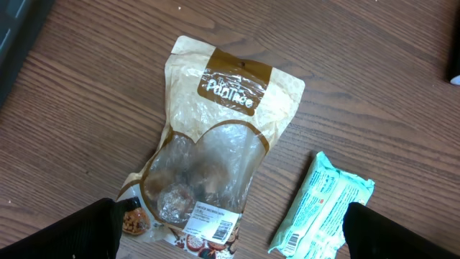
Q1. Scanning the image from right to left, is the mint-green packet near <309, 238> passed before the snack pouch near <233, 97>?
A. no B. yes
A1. B

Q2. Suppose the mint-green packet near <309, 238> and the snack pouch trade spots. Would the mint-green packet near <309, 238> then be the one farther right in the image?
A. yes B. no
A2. B

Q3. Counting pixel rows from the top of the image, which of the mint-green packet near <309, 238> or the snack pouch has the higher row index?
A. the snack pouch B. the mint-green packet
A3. B

